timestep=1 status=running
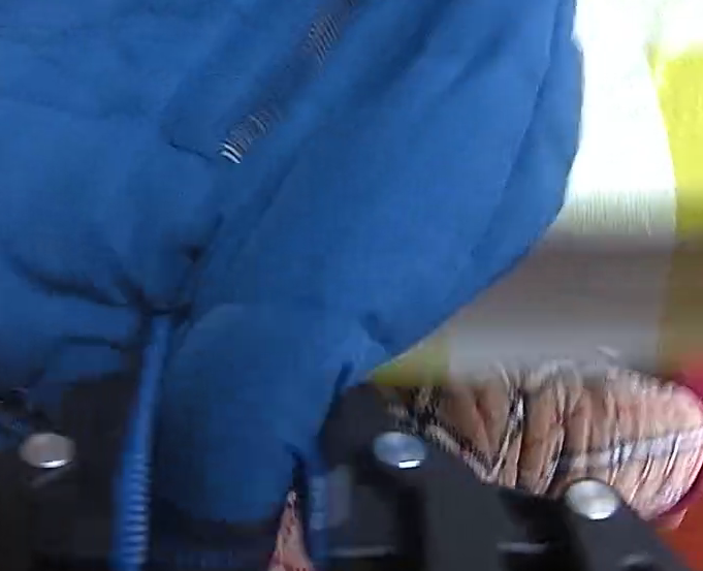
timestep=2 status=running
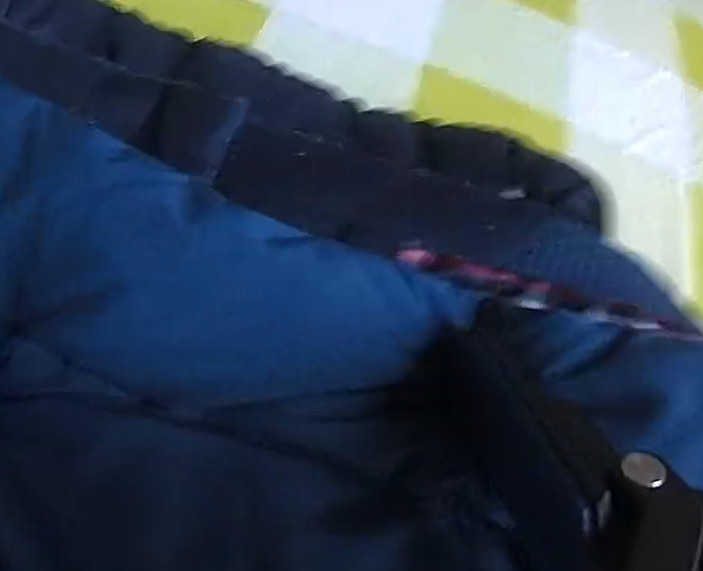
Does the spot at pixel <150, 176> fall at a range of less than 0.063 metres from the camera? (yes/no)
no
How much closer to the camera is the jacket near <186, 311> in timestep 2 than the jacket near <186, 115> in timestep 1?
0.042 metres
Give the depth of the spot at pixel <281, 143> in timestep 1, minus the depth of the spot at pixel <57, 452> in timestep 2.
0.029 metres
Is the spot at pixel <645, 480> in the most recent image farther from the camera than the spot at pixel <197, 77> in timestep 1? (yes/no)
no
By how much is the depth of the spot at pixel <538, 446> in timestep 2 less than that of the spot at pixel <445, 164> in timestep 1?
0.020 metres
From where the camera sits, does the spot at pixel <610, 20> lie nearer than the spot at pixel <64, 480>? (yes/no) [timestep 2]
no
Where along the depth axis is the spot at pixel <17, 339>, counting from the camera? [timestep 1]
0.143 metres
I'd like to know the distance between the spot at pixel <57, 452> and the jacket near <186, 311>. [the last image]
0.035 metres
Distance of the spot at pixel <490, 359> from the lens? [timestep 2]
0.109 metres
